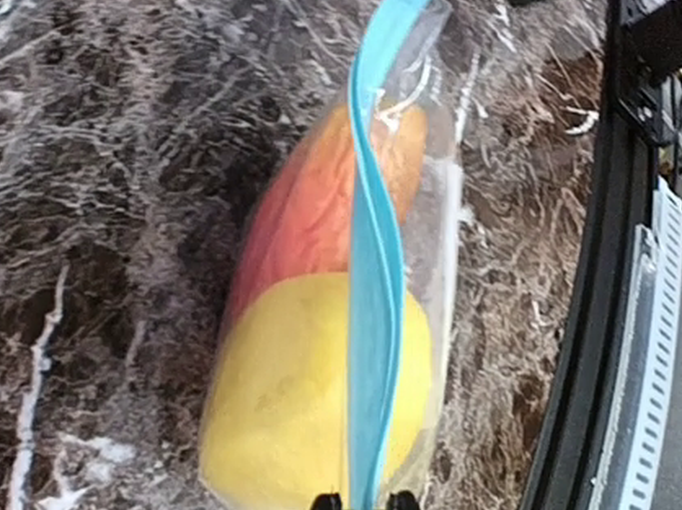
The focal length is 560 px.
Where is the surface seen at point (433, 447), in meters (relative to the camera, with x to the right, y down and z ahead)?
(0.042, 0.089, 0.246)

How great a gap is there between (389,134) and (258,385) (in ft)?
0.302

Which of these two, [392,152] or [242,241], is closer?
[392,152]

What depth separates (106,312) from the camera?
194mm

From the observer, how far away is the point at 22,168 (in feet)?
0.622

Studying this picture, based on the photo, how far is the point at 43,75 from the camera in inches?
7.92

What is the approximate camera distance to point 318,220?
0.165 metres

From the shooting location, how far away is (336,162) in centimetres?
17.5

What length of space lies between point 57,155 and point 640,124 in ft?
1.397

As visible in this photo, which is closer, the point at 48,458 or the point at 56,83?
the point at 48,458

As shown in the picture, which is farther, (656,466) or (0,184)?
(656,466)

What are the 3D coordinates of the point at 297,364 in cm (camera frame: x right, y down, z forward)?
(-1.1, 2.9, 14.5)

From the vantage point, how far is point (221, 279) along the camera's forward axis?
0.220 m

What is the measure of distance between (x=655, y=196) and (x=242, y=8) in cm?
34.9

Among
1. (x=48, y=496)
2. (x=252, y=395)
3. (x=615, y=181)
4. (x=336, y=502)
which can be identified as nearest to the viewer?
(x=336, y=502)

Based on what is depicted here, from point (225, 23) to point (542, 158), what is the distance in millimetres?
213

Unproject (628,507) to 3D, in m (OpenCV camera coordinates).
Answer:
(0.182, 0.165, 0.302)

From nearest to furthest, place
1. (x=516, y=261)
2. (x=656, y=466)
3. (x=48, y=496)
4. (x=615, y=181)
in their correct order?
(x=48, y=496) → (x=516, y=261) → (x=656, y=466) → (x=615, y=181)

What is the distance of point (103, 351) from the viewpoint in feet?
0.624

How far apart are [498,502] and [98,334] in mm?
203

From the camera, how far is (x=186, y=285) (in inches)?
8.36

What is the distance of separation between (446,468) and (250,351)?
142 mm

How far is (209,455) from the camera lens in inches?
5.79
